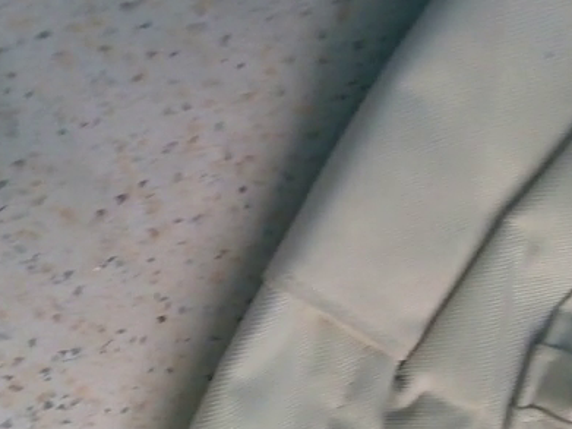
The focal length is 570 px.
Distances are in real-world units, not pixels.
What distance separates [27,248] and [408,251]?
0.105 metres

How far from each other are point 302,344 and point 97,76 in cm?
9.1

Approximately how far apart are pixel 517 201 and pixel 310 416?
8.9 cm

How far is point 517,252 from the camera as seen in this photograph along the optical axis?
173mm

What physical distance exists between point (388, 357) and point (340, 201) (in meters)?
0.051

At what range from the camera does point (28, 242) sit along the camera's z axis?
0.144 metres

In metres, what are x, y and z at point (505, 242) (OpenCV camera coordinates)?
(0.065, 0.009, 0.173)

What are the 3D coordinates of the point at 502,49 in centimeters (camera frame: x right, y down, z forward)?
(5.9, -4.5, 16.3)

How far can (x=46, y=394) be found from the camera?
0.501ft

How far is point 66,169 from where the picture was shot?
14.5 cm

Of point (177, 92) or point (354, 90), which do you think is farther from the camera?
point (354, 90)

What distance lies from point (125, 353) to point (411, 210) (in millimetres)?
93

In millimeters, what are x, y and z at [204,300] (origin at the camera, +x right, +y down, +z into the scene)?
(-25, 26, 172)

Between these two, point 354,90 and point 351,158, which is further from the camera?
point 354,90

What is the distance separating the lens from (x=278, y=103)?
0.172 metres

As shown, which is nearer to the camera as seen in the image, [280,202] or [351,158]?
[351,158]

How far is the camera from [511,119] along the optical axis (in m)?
0.168

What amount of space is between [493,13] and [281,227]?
84mm

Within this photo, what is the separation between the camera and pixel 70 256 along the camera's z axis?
15.0cm

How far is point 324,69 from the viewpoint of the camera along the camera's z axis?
0.583 ft

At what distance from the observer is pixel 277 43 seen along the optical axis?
169 mm
